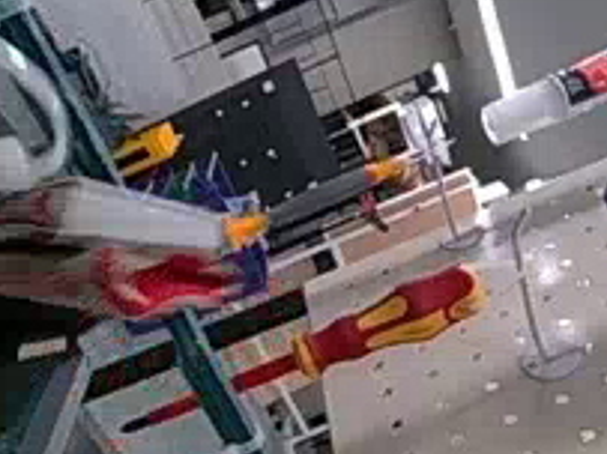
Could you estimate how far the point at (357, 347) is from the camera?
Options: 0.32 meters | 0.09 meters | 0.17 meters
0.32 meters

Compute the depth of the point at (204, 112) in camera coordinates.
Options: 1.60 meters | 3.08 meters
3.08 meters

Distance from camera to the point at (195, 183): does it exceed 1.2 meters?
Options: Yes | No
Yes

Is the separation between the point at (204, 195) and the camera under 4 meters?
Options: Yes | No
Yes

